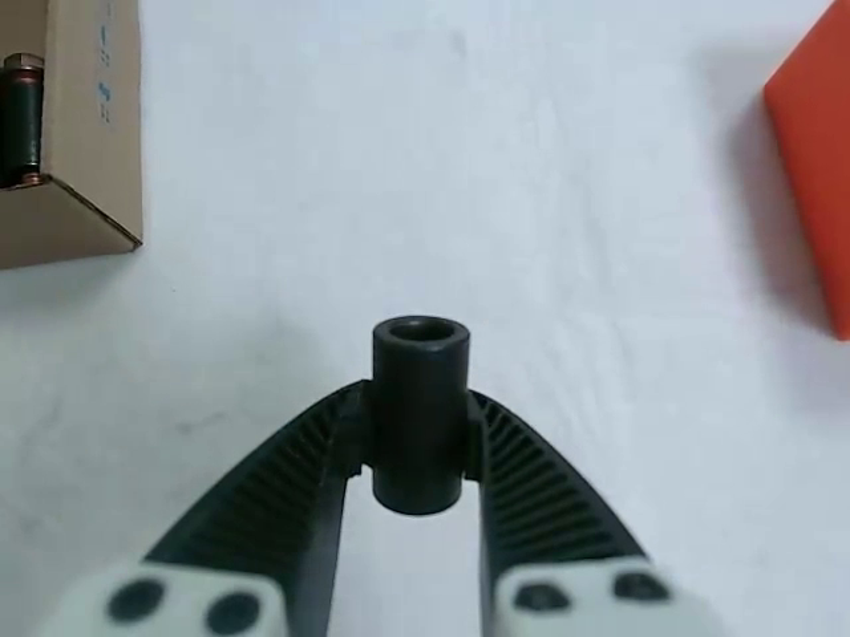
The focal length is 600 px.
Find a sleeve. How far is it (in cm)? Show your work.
Pixel: (419, 386)
Edge pixels: (417, 515), (425, 316)
Apparent size = sqrt((425 - 417)**2 + (515 - 316)**2) = 199 px
Physical size ~ 4.3 cm
Distance = focal length * physical size / apparent size = 600 * 4.3 / 199 = 13.0 cm
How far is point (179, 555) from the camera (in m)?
0.081
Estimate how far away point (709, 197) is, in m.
0.213
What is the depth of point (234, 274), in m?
0.211
